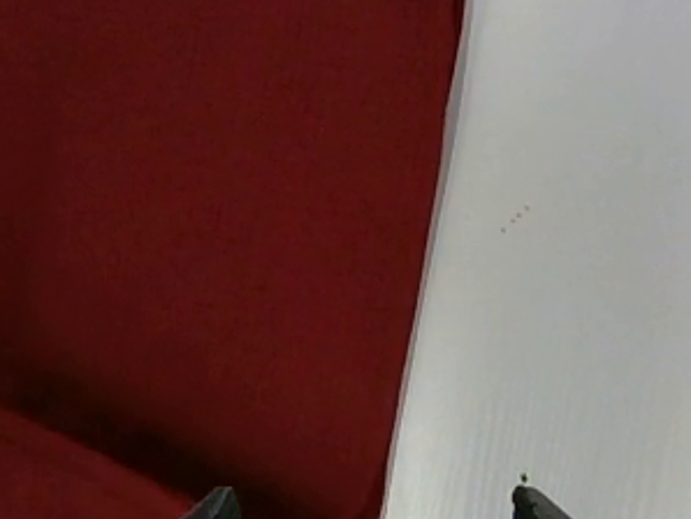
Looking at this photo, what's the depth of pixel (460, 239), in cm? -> It's 35.6 cm away.
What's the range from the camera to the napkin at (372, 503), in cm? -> About 35.1 cm.
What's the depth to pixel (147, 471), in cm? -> Pixel (147, 471) sits about 38.2 cm away.
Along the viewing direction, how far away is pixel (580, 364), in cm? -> It's roughly 33.5 cm from the lens.
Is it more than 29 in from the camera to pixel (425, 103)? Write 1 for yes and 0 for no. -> 0
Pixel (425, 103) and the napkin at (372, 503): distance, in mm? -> The distance is about 160 mm.
